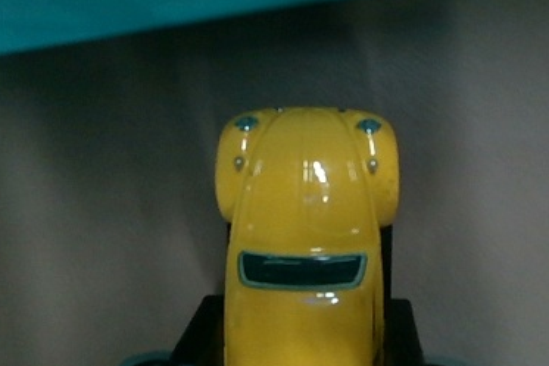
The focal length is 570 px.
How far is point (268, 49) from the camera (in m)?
0.173
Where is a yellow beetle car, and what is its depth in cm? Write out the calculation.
Pixel: (305, 174)
Edges: (225, 293), (384, 293)
Size in pixels = 384 - 225 = 159 px
Real size ≈ 3.8 cm
Distance from the camera = focal length * real size / size in pixels = 570 * 3.8 / 159 = 13.6 cm
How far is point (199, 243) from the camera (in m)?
0.176
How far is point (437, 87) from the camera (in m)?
0.174
